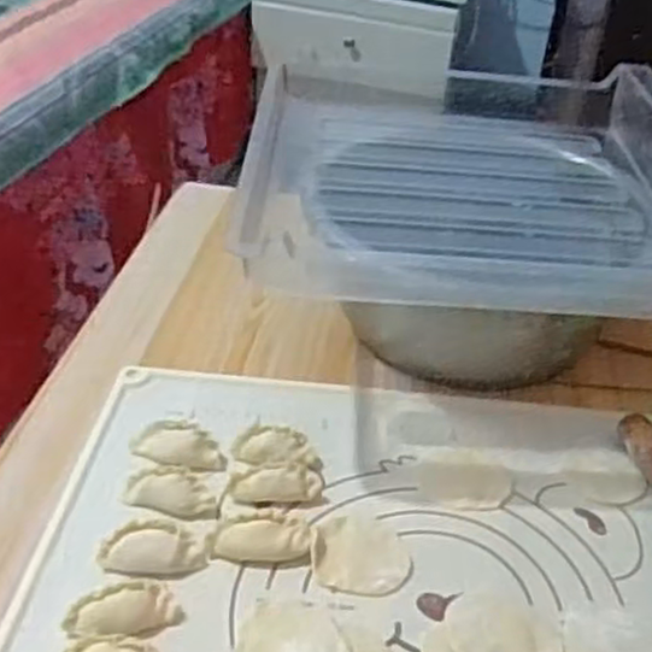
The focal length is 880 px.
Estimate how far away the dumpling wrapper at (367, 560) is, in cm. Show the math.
Endpoints: (311, 559), (411, 559)
True size ≈ 6.2 cm
Size in the image = 411 - 311 = 100 px
Depth = focal length * true size / size in the image = 880 * 6.2 / 100 = 54.6 cm
